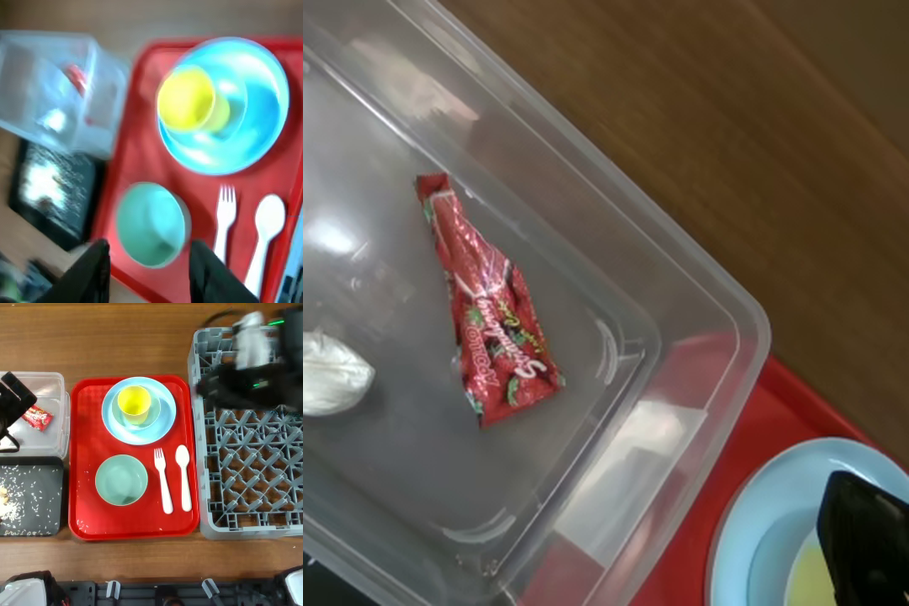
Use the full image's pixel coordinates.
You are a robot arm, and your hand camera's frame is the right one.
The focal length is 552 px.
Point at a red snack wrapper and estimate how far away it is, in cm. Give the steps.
Position in the image: (493, 313)
Edges: (433, 174), (523, 408)
Apparent size = √((523 - 433)² + (408 - 174)²) = 251 px
True size ≈ 13.5 cm
Depth = focal length · true size / apparent size = 552 · 13.5 / 251 = 29.7 cm
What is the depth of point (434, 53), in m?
0.244
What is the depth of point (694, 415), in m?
0.250
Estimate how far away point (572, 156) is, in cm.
24.2
